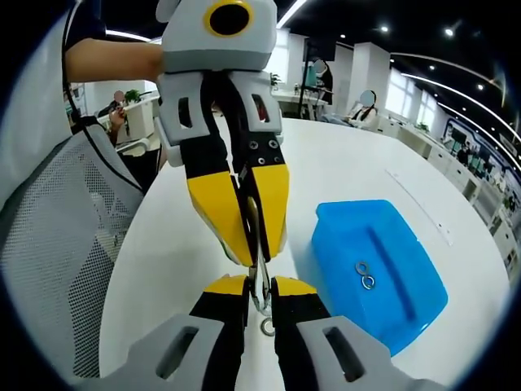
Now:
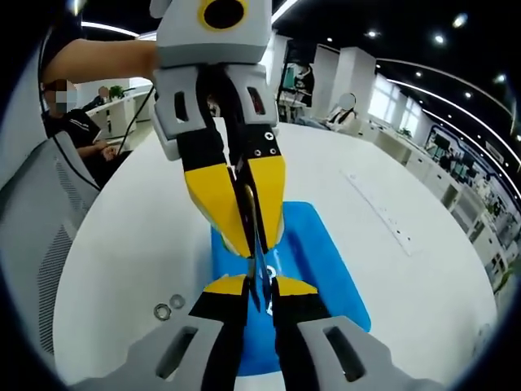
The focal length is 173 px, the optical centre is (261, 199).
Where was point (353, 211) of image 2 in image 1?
[405, 207]
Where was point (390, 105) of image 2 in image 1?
[406, 99]
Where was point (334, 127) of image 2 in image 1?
[356, 124]
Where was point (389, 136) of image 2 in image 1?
[409, 131]
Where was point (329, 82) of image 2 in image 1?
[345, 79]
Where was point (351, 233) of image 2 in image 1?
hidden
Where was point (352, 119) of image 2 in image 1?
[373, 116]
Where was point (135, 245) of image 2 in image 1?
[214, 255]
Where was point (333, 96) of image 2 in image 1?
[350, 93]
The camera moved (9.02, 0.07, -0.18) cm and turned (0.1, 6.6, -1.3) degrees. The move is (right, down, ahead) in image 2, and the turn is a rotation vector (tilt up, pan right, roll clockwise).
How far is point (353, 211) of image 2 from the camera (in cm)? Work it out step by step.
In image 1: (405, 207)
Lens distortion: too large to triangulate
Depth ≈ 30.6 cm
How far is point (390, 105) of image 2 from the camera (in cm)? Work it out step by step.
In image 1: (406, 99)
Lens distortion: too large to triangulate
Depth ≈ 373.1 cm
